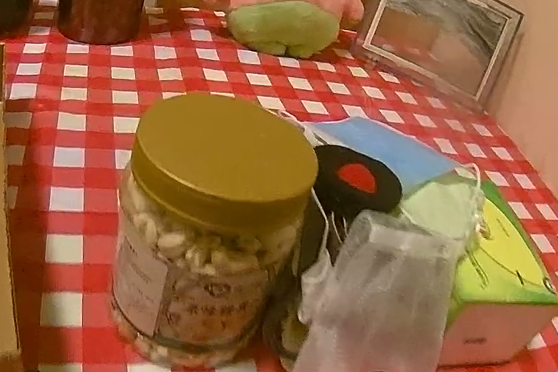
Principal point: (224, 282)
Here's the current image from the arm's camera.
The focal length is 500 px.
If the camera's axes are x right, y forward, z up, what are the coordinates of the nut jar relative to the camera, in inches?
(0.2, 8.7, 1.4)
